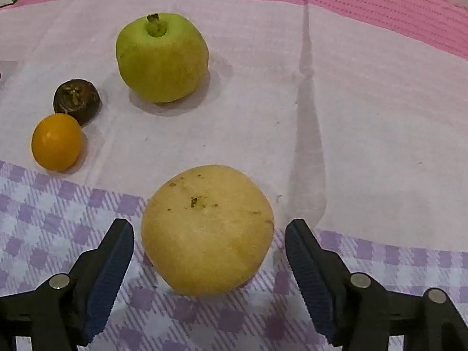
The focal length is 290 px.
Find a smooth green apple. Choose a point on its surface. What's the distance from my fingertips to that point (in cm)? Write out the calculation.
Where the fingertips would meet: pixel (211, 229), depth ≈ 12.9 cm
Smooth green apple: pixel (162, 61), depth ≈ 16.9 cm
Ahead = object depth - fingertip depth = 16.9 - 12.9 = 4.0 cm
Right of the fingertips ≈ -3.0 cm
Down from the fingertips ≈ -9.1 cm
Straight-line distance = √(ahead² + right² + down²) = √(4.0² + (-3.0)² + (-9.1)²) = 10.4 cm
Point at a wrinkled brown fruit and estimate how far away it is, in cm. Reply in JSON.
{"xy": [77, 100], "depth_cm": 19.6}
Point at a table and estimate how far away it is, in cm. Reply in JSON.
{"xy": [372, 123], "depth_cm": 19.5}
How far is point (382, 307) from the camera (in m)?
0.060
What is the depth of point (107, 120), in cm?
20.7
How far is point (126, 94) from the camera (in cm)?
22.0
